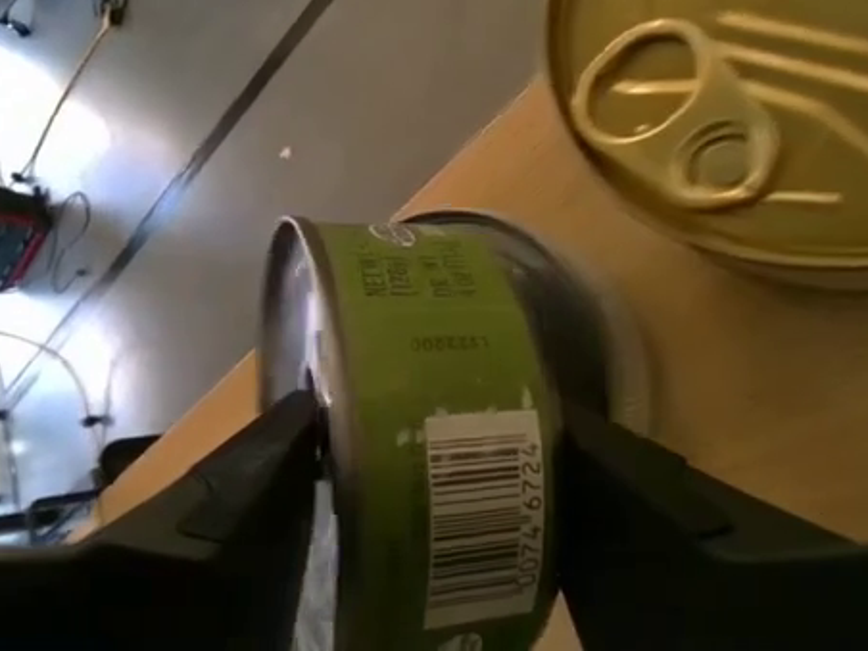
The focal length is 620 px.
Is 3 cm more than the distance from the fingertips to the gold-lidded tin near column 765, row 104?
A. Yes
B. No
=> B.
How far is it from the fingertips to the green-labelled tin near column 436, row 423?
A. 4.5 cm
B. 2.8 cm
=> B.
